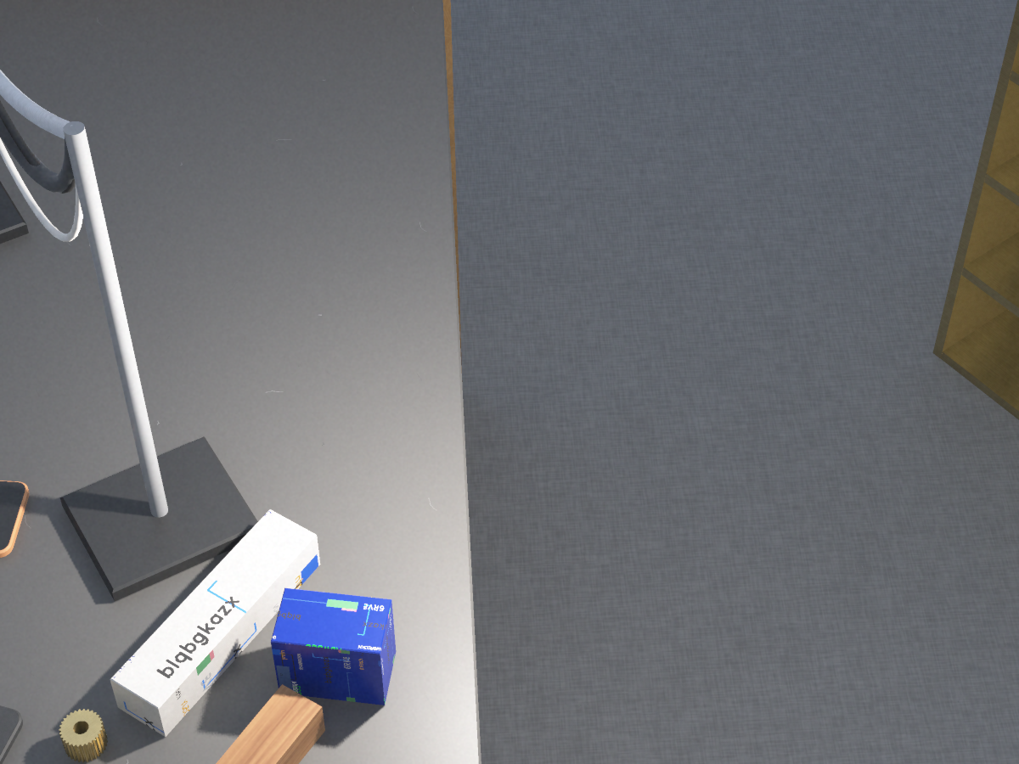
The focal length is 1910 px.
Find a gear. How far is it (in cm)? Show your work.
Pixel: (83, 735)
Opposite edges: (62, 742), (105, 729)
Apparent span = sqrt((105 - 62)^2 + (742 - 729)^2) = 45 px
Real span: about 3.1 cm
Depth = focal length * real span / apparent span = 1910 * 3.1 / 45 = 131.6 cm
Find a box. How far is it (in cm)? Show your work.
Pixel: (334, 645)
Opposite edges: (327, 698), (339, 594)
Apparent span = sqrt((339 - 327)^2 + (698 - 594)^2) = 105 px
Real span: about 8.1 cm
Depth = focal length * real span / apparent span = 1910 * 8.1 / 105 = 147.3 cm
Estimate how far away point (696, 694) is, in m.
2.344
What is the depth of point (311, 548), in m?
1.475
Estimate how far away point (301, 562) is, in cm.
147.1
